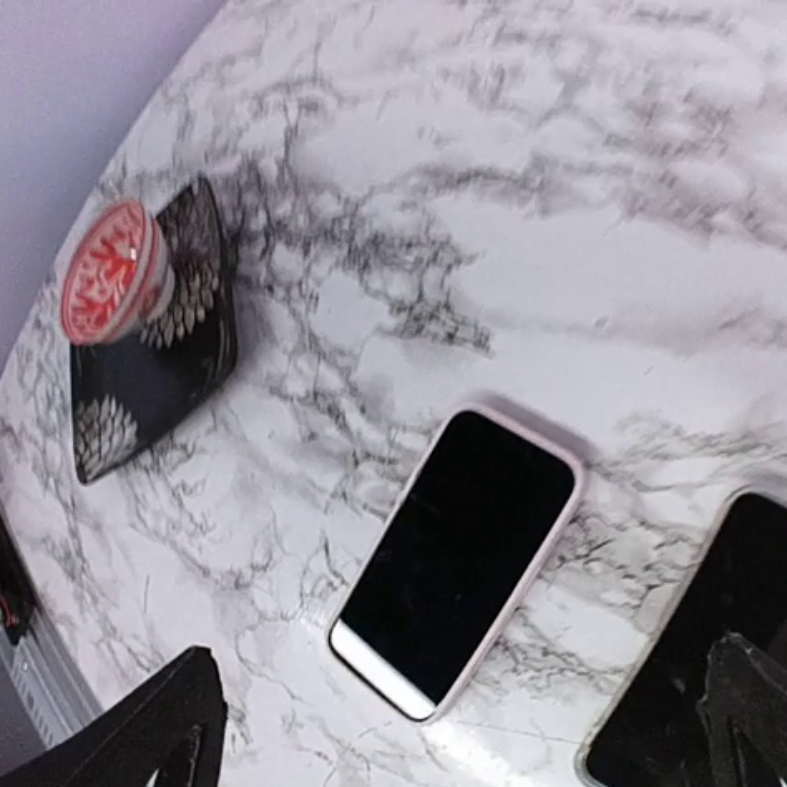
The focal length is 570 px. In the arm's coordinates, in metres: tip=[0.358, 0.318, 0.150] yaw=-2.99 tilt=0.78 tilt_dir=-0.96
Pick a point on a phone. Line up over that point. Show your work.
Phone: at (480, 515)
Spot straight below the gripper: (614, 587)
Gap right in the image: about -0.057 m
Gap up in the image: about 0.035 m
Image right, in the arm's axes = (cos(yaw), sin(yaw)) = (cos(-2.99), sin(-2.99)) = (-0.989, -0.151)
Image up, in the arm's axes = (-sin(yaw), cos(yaw)) = (0.151, -0.989)
Move = gap right * image right + gap up * image up = -0.057 * (-0.989, -0.151) + 0.035 * (0.151, -0.989) = (0.062, -0.026) m
New position = tip + move = (0.358, 0.318) + (0.062, -0.026) = (0.420, 0.292) m
Length of the move = sqrt(0.062^2 + (-0.026)^2) = 0.067 m
Already lined up (within 0.02 m)? 0.067 >= 0.02, so no
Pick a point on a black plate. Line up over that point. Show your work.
Black plate: at (136, 386)
Spot straight below the gripper: (614, 587)
Gap right in the image: about -0.338 m
Gap up in the image: about 0.127 m
Image right, in the arm's axes = (cos(yaw), sin(yaw)) = (cos(-2.99), sin(-2.99)) = (-0.989, -0.151)
Image up, in the arm's axes = (-sin(yaw), cos(yaw)) = (0.151, -0.989)
Move = gap right * image right + gap up * image up = -0.338 * (-0.989, -0.151) + 0.127 * (0.151, -0.989) = (0.353, -0.075) m
New position = tip + move = (0.358, 0.318) + (0.353, -0.075) = (0.711, 0.243) m
Length of the move = sqrt(0.353^2 + (-0.075)^2) = 0.361 m
Already lined up (within 0.02 m)? 0.361 >= 0.02, so no
